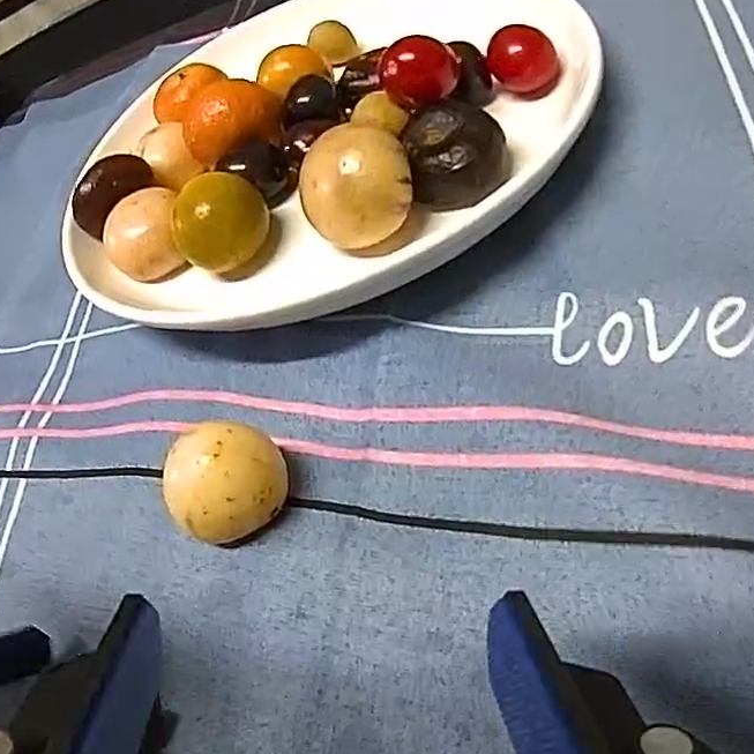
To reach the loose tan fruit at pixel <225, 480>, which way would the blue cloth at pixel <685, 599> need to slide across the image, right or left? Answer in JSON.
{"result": "left"}
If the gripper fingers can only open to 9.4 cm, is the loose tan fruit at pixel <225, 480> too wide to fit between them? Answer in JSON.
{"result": false}
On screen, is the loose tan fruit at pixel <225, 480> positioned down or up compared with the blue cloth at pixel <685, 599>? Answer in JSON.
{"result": "up"}
